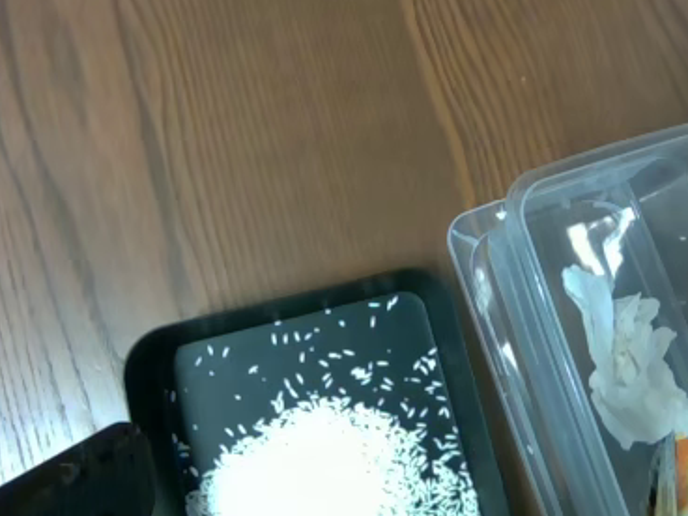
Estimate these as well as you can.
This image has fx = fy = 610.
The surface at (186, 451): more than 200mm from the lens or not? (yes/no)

Yes

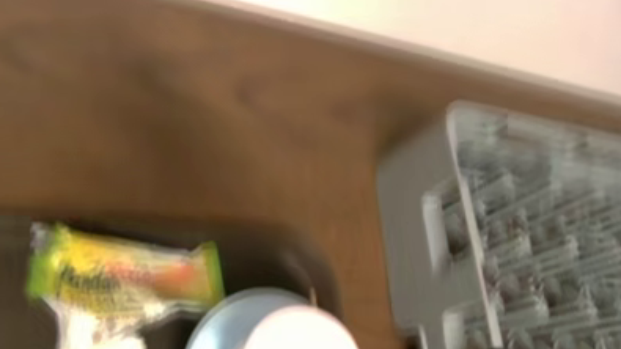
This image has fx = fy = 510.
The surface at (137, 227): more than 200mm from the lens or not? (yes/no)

Yes

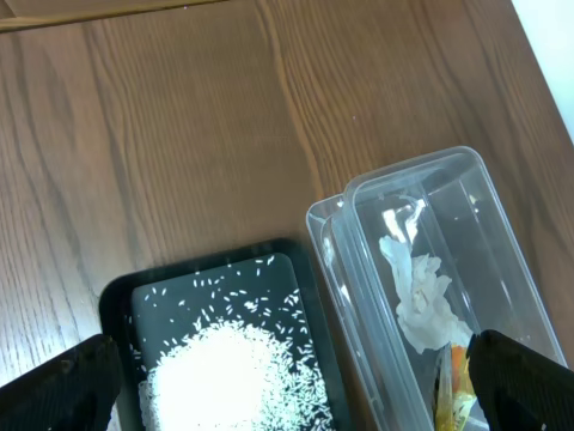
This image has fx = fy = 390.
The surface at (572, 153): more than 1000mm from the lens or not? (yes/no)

No

